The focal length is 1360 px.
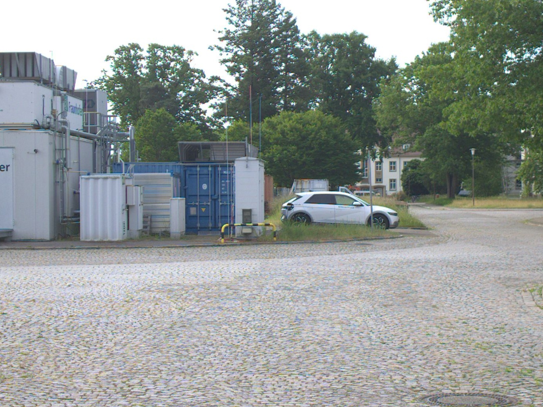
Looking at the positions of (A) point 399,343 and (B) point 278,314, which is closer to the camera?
(A) point 399,343

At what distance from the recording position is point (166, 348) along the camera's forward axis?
45.3 feet

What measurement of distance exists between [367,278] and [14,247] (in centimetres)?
1722

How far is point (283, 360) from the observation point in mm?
12800

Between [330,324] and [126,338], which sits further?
[330,324]

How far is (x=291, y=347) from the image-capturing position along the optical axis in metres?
13.9

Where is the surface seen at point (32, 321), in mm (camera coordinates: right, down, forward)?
(-2851, 1400, 16136)

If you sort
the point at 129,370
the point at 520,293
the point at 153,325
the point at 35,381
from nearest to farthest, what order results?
the point at 35,381, the point at 129,370, the point at 153,325, the point at 520,293

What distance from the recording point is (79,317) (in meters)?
16.8

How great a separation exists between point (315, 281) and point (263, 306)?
5614 mm

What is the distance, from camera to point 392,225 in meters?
48.9

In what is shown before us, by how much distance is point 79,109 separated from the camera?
4615cm

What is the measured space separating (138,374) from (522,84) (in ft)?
182

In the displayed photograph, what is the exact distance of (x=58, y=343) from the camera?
556 inches

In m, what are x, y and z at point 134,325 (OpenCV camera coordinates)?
(-1.61, 1.43, 16.02)

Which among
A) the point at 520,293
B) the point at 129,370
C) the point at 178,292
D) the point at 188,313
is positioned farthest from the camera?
the point at 520,293

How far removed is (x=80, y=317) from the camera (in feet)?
55.0

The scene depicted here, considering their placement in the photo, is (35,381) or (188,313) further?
(188,313)

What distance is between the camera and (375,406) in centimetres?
1016

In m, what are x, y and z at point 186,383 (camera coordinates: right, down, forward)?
(-0.71, 1.48, 11.26)

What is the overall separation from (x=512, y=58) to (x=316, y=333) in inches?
1935

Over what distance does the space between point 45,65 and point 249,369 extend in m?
33.7

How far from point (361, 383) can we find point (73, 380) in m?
2.40
